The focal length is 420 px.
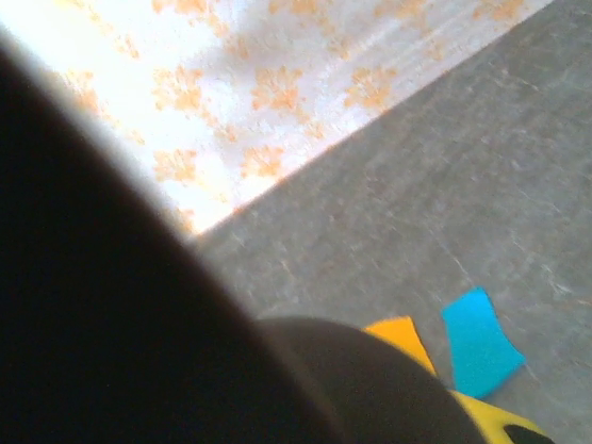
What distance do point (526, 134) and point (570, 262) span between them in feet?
0.38

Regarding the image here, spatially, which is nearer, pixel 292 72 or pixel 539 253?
pixel 539 253

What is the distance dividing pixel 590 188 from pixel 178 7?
343 mm

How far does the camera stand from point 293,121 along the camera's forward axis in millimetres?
440

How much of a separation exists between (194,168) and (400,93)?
238mm

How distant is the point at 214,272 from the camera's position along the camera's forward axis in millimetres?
494

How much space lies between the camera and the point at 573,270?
26.9 cm

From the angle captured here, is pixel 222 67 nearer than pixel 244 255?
Yes

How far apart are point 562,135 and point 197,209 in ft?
1.27

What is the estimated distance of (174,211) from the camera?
1.686 feet

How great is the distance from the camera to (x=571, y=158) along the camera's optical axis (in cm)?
30.3

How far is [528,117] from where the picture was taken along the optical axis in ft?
1.11

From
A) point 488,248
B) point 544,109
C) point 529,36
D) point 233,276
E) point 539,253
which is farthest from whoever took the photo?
point 233,276

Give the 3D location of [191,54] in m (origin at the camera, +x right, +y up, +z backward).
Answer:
(-0.094, 0.149, -0.372)

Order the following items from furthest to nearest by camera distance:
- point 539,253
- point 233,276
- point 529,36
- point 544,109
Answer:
1. point 233,276
2. point 529,36
3. point 544,109
4. point 539,253

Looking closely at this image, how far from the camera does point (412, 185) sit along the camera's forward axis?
37.9 centimetres

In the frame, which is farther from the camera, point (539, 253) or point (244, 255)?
point (244, 255)

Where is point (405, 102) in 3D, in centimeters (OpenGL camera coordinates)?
(11.4, 12.5, -43.3)

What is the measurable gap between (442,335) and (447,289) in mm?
36

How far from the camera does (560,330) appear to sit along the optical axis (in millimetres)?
258

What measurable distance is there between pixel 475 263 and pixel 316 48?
0.23 meters

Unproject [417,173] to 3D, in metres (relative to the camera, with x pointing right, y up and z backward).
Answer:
(0.112, 0.045, -0.381)

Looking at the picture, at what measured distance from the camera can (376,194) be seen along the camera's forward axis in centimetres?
40.0
